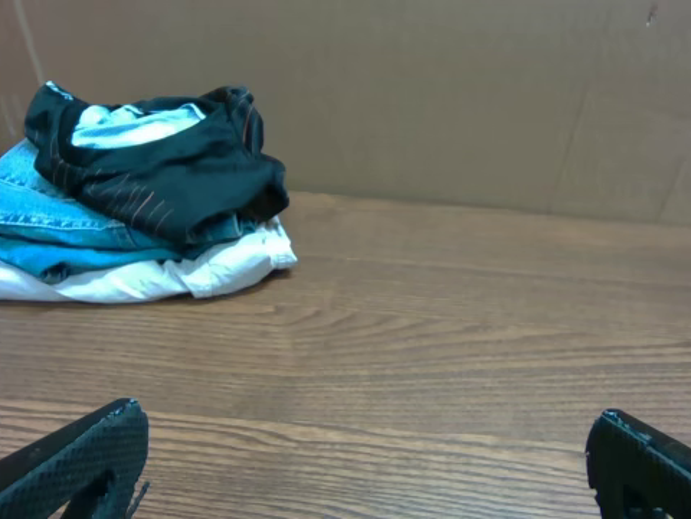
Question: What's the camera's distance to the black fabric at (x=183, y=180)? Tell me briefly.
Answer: Close to 38.1 centimetres.

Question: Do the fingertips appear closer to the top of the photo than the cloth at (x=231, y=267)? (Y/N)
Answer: N.

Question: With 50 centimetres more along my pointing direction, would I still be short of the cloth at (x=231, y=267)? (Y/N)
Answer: N

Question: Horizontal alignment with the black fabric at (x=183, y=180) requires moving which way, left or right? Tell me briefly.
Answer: It's left for the black fabric at (x=183, y=180).

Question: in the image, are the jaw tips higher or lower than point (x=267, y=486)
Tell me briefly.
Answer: The jaw tips are higher in the image.

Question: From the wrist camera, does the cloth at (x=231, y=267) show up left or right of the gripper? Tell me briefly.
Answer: left

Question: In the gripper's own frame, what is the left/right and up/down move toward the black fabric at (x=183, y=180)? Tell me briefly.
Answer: Go 15.4 centimetres to the left and 3.7 centimetres down.

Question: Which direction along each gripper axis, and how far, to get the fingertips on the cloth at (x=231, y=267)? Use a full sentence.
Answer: Go 11.8 centimetres to the left, 10.5 centimetres down and 27.8 centimetres forward.

